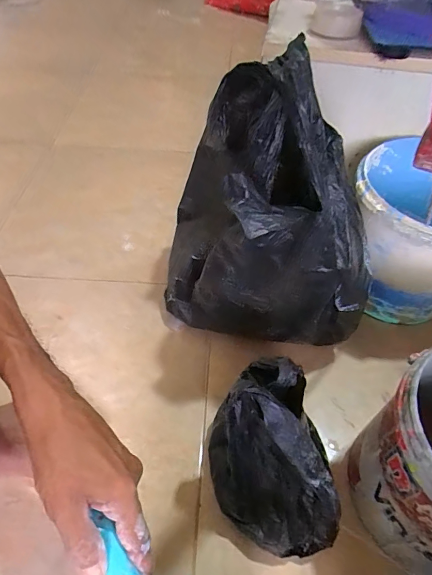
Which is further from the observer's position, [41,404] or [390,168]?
[390,168]

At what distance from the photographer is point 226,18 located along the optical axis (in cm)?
152.0

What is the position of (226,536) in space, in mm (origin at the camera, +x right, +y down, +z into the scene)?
(11, 265, 406)

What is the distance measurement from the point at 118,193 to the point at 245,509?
0.65 m

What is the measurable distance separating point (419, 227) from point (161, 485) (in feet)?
1.36

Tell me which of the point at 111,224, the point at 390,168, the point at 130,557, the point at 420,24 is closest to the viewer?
the point at 130,557

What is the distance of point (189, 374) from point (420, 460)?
30.3cm

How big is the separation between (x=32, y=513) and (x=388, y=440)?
1.242ft

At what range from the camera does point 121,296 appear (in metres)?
0.61

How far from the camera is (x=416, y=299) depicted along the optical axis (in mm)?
525

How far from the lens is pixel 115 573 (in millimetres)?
267

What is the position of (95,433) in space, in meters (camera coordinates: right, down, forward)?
(-0.089, 0.109, 0.283)

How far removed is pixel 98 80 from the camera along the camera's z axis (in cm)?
123.8

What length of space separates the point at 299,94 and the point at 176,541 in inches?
17.65

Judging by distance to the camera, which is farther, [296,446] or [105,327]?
[105,327]

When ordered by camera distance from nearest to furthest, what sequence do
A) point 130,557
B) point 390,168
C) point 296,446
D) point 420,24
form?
point 130,557 < point 296,446 < point 420,24 < point 390,168

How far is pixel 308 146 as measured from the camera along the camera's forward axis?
31.2 centimetres

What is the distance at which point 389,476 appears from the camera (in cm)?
33.7

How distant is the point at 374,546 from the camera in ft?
1.31

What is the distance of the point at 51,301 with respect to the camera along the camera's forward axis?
60.0 cm

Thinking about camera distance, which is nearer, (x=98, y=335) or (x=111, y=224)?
(x=98, y=335)

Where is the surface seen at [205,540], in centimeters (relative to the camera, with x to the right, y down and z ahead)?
(-1.1, 26.9, 40.5)

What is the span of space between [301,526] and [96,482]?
220mm
